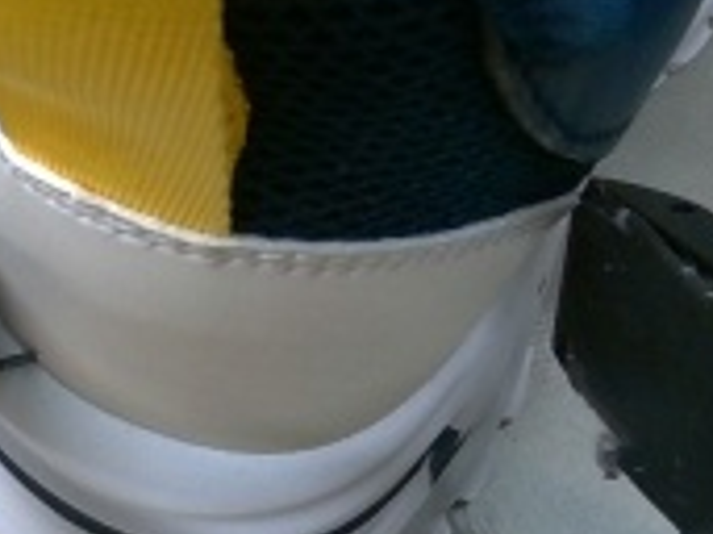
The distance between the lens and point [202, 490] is 8.3 cm.
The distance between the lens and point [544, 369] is 14.6 cm.
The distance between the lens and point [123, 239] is 6.9 cm.
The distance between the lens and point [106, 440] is 8.3 cm.
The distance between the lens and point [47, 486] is 8.7 cm.
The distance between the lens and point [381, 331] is 9.0 cm.
